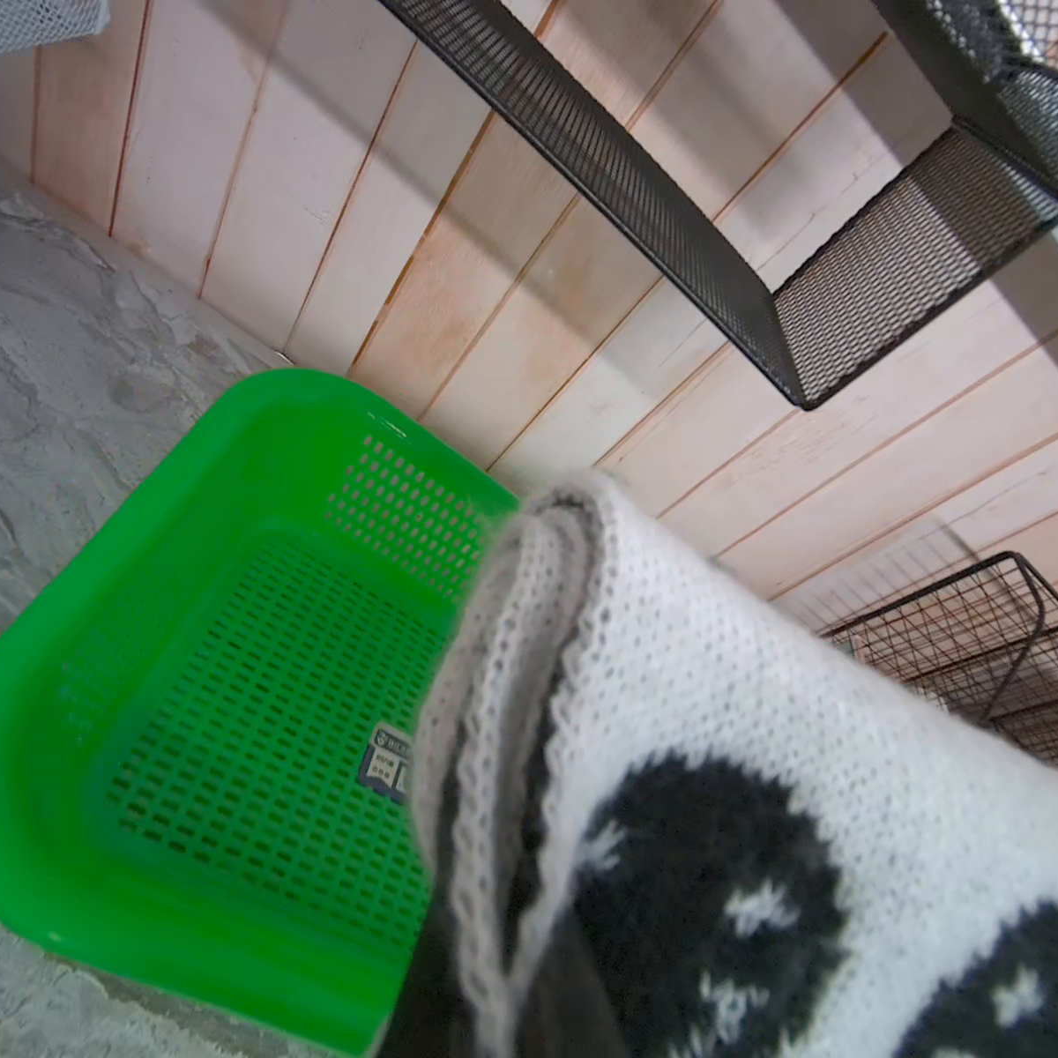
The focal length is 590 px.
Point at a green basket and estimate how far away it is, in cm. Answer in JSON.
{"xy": [168, 828], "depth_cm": 27.1}
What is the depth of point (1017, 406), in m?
0.398
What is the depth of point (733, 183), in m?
0.341
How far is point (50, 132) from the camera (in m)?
0.389
